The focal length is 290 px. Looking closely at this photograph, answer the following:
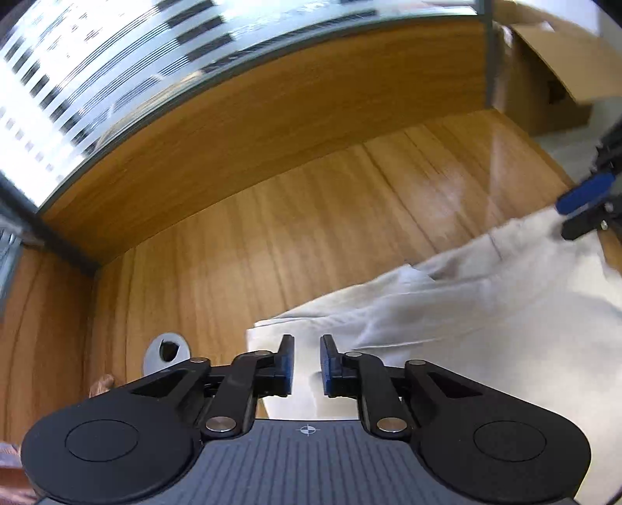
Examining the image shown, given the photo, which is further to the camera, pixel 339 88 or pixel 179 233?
pixel 179 233

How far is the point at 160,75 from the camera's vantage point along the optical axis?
20.3cm

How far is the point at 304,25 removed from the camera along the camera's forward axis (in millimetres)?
203

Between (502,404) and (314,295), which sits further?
(314,295)

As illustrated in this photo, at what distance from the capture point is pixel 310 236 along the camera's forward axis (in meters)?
0.25

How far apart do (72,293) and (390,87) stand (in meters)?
0.46

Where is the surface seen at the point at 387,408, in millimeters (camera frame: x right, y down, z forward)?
(19, 35, 67)

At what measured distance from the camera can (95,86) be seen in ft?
0.60

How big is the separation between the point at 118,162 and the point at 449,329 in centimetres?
33.7

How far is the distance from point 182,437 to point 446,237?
21.6 cm

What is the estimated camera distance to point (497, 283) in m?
0.18

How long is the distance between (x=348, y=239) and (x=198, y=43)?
226 mm

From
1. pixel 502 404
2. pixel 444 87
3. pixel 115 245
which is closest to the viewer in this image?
pixel 502 404

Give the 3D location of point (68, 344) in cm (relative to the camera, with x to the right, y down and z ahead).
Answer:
(-29.6, 9.3, 25.4)

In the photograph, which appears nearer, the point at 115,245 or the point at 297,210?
the point at 297,210

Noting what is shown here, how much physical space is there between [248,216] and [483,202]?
22.0 centimetres

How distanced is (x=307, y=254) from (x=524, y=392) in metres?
0.19

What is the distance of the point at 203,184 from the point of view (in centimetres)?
29.6

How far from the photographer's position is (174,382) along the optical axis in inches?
3.07

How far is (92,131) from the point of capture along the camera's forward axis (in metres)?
0.21

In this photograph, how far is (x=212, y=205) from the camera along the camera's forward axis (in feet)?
1.02

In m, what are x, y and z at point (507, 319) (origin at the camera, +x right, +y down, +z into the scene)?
(0.133, 0.035, 0.167)

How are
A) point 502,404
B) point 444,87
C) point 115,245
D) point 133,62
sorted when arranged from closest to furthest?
point 502,404
point 133,62
point 444,87
point 115,245
